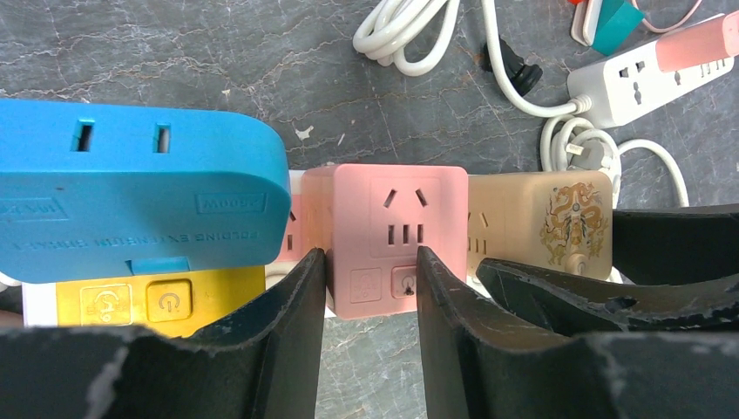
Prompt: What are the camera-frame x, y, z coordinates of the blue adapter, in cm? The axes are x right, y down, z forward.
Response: [-4.5, -0.4, 7.3]

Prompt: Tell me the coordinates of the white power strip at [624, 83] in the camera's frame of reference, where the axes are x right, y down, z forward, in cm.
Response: [18.1, -9.3, 27.2]

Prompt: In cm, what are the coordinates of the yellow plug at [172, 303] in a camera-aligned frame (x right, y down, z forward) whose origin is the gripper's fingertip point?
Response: [-6.2, 1.1, -3.1]

